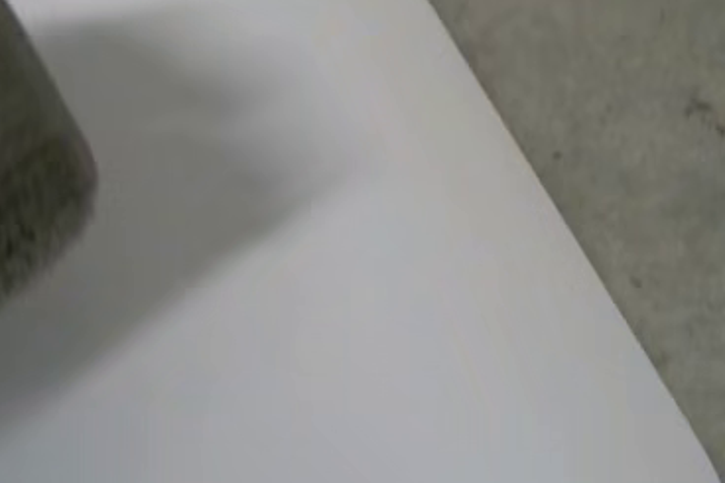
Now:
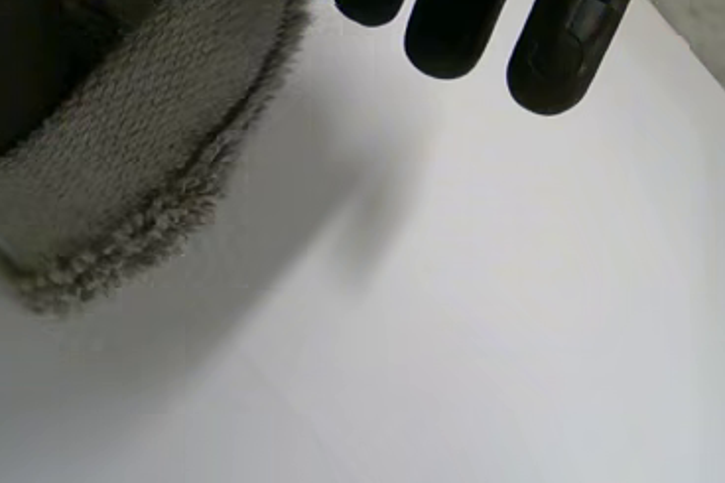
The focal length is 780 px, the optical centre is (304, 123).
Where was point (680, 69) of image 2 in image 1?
[604, 367]
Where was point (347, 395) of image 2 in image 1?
out of view
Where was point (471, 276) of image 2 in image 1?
out of view
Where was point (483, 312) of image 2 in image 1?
out of view
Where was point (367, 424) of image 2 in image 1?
out of view
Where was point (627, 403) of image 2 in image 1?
out of view
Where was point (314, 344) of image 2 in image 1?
out of view
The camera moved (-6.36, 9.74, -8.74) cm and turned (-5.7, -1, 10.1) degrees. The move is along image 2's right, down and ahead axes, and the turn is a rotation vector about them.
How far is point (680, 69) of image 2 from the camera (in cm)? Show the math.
In image 1: (604, 367)
Lens distortion: small
Corrected for the turn = (604, 367) rotated by (5.7, 1, -10.1) degrees = (644, 230)
Disparity in y = 230 - 69 = 161 px
Pixels from centre = 230 - 123 = 107 px
Depth = (focal length * move down - pixels from centre * move ahead) / disparity = (780 * 9.74 - 107 * (-8.74)) / 161 = (7597.2 - (-935.18)) / 161 = 8532.38 / 161 = 53.0 cm
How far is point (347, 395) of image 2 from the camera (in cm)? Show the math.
In image 1: out of view, so can't triangulate
Estimated depth ≈ 15.5 cm
